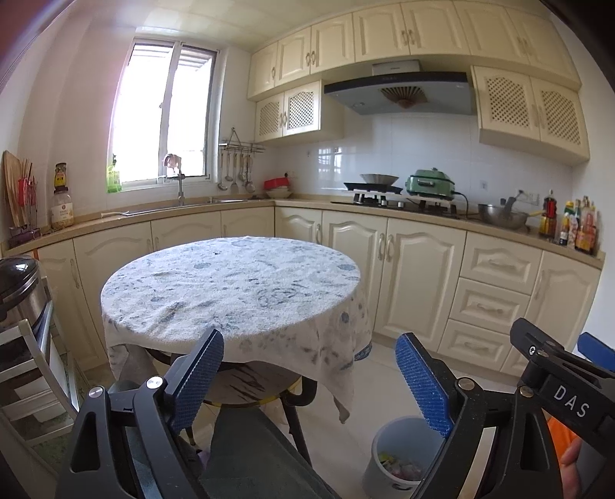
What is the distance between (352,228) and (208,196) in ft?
3.93

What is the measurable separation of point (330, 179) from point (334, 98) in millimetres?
704

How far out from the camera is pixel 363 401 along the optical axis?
3.012 feet

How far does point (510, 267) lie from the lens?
86.4 cm

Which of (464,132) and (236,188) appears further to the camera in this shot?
(236,188)

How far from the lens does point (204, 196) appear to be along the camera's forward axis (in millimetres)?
1751

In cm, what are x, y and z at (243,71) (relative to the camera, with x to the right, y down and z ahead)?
(-63.0, -194.1, 167.4)

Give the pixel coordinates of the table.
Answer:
(231,284)

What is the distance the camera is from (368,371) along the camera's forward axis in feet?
3.62

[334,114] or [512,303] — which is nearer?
[512,303]

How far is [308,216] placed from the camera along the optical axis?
60.32 inches

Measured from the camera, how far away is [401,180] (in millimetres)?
1556

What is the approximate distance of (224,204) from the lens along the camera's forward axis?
1381 mm

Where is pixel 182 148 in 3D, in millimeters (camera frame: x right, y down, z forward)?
(-1057, -1042, 1632)

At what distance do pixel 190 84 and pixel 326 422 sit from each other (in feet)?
8.66

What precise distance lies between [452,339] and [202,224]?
1.56 m

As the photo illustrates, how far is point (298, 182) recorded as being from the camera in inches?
84.11
